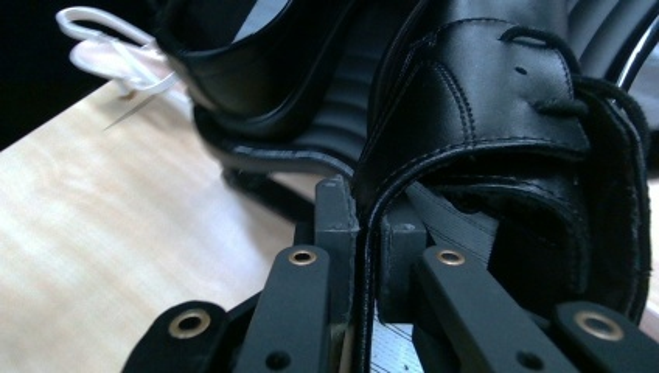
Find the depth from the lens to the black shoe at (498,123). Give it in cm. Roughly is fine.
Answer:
Roughly 8 cm.
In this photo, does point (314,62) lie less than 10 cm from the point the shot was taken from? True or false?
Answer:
false
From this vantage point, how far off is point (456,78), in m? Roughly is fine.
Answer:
Roughly 0.09 m.
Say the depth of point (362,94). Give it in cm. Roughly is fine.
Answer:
Estimated at 24 cm.
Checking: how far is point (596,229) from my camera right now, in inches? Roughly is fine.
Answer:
Depth: 4 in.
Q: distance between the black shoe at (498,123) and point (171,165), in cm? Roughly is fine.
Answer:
Roughly 35 cm in a straight line.
